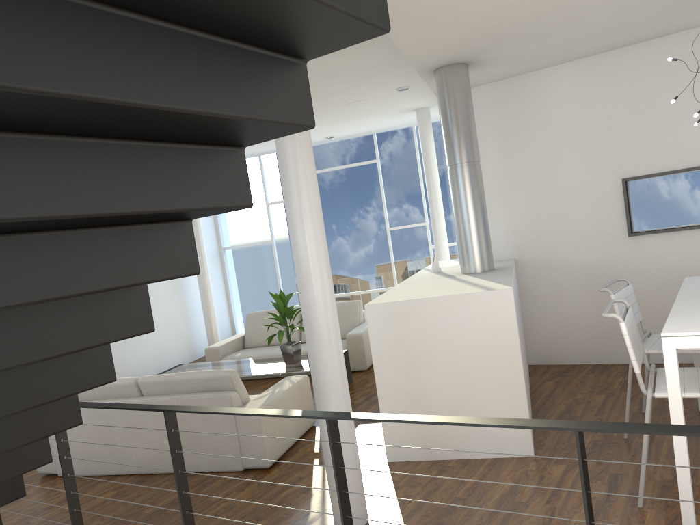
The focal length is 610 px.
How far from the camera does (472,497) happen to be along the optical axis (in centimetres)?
265

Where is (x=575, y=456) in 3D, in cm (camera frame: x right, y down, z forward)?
(109, 86, 292)

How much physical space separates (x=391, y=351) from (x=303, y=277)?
869 millimetres

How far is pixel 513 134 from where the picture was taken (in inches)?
180

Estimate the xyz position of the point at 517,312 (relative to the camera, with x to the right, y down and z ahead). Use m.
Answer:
(0.94, 0.19, 3.38)

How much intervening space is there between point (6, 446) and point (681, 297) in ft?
8.90

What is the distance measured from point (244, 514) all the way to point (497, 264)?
256cm

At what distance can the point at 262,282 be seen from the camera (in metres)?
8.13

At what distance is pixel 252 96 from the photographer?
1342 mm

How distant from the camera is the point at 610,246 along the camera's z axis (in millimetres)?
4331

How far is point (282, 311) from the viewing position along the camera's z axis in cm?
470

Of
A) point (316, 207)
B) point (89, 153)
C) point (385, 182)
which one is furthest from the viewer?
point (385, 182)

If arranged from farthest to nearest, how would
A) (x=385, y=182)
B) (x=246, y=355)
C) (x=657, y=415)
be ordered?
(x=385, y=182), (x=246, y=355), (x=657, y=415)

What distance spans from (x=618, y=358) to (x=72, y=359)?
3.76 metres

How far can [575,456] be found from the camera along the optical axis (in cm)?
291

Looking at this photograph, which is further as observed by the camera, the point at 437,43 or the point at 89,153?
the point at 437,43

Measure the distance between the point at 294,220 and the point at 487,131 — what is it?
2.73 metres

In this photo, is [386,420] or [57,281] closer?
[57,281]

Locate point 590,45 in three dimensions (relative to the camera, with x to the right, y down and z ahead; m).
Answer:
(1.56, -1.51, 3.93)

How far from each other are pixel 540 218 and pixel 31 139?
3970 millimetres

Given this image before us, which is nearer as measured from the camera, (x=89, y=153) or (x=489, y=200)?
(x=89, y=153)

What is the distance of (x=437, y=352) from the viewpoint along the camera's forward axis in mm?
3064

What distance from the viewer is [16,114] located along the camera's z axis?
3.33 feet
